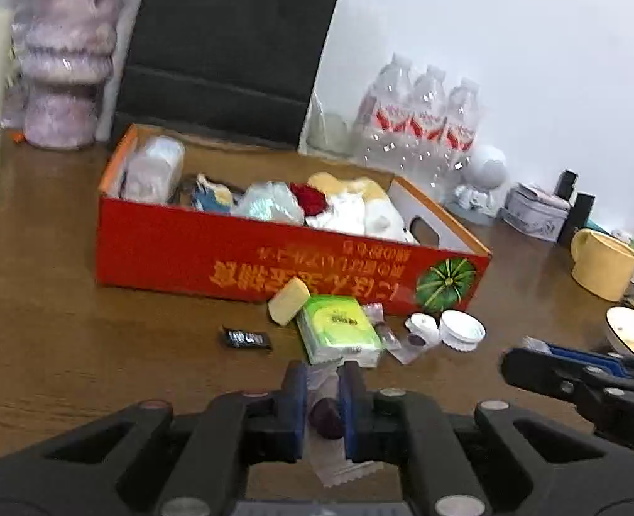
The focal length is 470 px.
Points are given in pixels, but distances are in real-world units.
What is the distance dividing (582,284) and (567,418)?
14.79 inches

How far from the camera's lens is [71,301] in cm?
29.4

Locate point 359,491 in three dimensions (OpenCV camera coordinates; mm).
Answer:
(21, 121, 221)

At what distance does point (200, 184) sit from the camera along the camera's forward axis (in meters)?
0.463

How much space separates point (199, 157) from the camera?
50.7cm

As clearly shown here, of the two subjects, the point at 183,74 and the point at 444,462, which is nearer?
the point at 444,462

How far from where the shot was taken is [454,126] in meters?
0.708

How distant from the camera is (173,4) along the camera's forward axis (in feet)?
1.668

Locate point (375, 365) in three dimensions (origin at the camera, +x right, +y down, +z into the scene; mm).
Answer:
(41, 75, 321)

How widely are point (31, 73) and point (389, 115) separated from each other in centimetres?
51.4

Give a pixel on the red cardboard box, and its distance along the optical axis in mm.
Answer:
(277, 257), 340 mm

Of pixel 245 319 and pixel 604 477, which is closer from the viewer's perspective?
pixel 604 477

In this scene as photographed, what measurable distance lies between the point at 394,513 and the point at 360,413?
0.142 feet

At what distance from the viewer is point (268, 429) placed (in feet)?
0.302

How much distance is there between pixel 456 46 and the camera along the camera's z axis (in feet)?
2.274

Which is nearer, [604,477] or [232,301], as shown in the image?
[604,477]

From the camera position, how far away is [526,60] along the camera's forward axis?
721 millimetres

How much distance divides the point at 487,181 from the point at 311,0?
1.357 ft

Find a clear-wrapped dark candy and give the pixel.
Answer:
(327, 411)
